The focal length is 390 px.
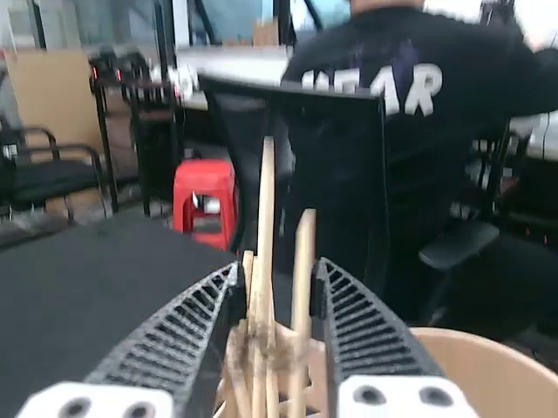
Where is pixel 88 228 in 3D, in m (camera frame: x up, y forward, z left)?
(-0.038, 0.594, 0.277)

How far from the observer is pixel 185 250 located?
1.764 feet

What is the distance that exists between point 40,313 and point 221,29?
8.234 feet

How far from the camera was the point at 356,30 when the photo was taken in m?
0.635

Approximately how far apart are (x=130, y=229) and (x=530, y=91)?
613mm

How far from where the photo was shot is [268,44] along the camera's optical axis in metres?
2.419

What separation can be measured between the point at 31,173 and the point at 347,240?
159.7 centimetres

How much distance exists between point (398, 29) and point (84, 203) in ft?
6.535

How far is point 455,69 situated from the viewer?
56.2cm

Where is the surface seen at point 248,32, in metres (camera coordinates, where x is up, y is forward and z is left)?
(1.108, 2.572, 0.168)

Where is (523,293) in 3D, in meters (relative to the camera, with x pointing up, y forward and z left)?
(-0.166, 0.736, -0.463)

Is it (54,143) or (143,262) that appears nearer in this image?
(143,262)

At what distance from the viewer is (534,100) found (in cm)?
57.3

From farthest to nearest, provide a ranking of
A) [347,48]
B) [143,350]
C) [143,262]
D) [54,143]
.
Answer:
[54,143]
[347,48]
[143,262]
[143,350]

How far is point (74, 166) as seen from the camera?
72.10 inches

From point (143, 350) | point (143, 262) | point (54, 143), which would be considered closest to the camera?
point (143, 350)

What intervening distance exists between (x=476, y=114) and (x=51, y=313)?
0.612m

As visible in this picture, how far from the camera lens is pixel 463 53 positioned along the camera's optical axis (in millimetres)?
556

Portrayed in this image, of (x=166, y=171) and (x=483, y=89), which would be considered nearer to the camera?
(x=483, y=89)

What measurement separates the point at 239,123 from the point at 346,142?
22.1 cm

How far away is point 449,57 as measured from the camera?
56.1cm

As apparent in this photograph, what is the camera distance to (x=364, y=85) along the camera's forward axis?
615 millimetres

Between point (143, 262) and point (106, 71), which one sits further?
point (106, 71)
